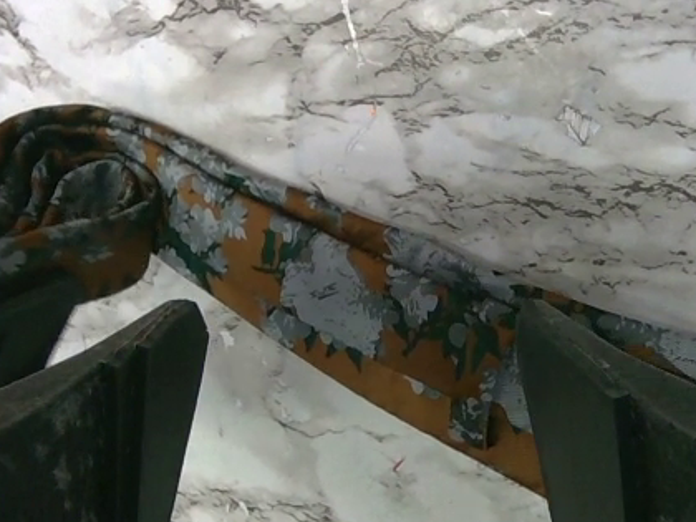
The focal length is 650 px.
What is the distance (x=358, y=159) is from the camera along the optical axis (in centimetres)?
21.5

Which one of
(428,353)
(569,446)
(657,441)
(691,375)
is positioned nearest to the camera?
(657,441)

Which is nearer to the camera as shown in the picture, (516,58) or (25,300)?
(516,58)

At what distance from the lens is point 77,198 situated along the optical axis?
24.8cm

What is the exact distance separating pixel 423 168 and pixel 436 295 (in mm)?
41

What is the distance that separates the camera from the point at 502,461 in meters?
0.202

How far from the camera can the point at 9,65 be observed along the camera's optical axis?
11.90 inches

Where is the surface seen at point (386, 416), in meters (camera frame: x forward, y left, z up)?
(0.235, -0.014, -0.056)

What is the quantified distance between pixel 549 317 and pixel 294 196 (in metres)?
0.120

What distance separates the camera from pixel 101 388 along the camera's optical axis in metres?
0.100

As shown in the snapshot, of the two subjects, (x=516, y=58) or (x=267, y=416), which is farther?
(x=267, y=416)

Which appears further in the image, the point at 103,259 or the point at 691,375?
the point at 103,259

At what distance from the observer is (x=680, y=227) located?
6.61 inches

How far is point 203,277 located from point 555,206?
13.6 centimetres

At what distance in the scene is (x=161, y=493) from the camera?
126 mm

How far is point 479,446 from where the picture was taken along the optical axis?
20.3 cm

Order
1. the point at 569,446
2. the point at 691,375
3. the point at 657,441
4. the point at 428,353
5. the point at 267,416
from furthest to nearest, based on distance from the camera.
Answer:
the point at 267,416 → the point at 428,353 → the point at 691,375 → the point at 569,446 → the point at 657,441

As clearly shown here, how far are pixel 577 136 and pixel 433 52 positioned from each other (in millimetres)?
50

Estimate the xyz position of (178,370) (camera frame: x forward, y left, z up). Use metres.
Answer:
(0.135, 0.034, -0.022)

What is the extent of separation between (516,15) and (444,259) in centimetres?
7.4

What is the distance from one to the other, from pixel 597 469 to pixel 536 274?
104 mm

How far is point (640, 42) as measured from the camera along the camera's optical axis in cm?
16.2

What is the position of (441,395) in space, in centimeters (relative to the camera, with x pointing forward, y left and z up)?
(20.2, -2.9, -4.1)
